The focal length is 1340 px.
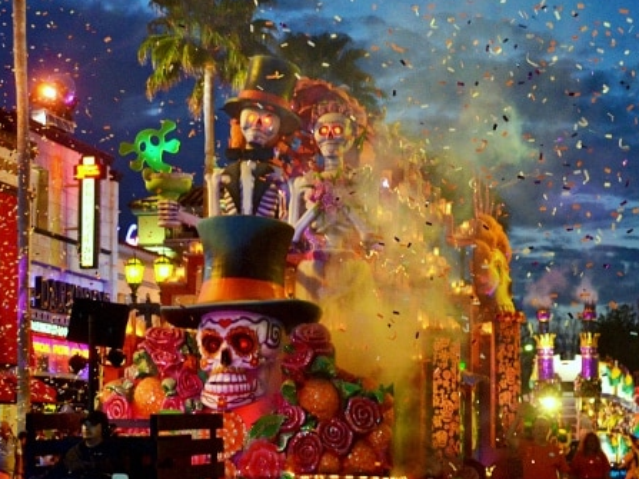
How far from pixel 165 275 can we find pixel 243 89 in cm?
931

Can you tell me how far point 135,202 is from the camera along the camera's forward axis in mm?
45877

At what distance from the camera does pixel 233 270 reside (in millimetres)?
20082

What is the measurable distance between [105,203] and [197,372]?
28.9m

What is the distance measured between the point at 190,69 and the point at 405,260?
1516 centimetres

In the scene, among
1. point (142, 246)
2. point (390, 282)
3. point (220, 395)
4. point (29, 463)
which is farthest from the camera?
point (142, 246)

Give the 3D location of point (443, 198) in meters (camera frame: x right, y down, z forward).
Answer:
(2.79, -0.93, 29.95)

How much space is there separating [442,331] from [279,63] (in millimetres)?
5281

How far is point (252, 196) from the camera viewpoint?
838 inches

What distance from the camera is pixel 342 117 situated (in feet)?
73.1

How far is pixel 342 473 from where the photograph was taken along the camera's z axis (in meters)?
18.4

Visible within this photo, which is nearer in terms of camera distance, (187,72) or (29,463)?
(29,463)

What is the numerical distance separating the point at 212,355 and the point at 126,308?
456cm

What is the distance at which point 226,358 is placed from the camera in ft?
63.4

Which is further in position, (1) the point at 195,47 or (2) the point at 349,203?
(1) the point at 195,47

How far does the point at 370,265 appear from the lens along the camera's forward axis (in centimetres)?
2220

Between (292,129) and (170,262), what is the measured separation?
9119 mm

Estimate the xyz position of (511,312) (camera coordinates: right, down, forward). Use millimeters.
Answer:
(4176, 1589, 29158)

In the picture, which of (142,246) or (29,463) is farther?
(142,246)

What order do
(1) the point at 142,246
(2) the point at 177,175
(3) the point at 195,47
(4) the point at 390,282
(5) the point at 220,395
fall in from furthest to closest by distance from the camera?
(1) the point at 142,246
(3) the point at 195,47
(2) the point at 177,175
(4) the point at 390,282
(5) the point at 220,395

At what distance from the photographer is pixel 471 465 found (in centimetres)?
2282

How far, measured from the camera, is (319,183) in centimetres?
2143

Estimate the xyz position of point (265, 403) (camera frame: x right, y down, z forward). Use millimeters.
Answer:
(-778, 2355, 19169)
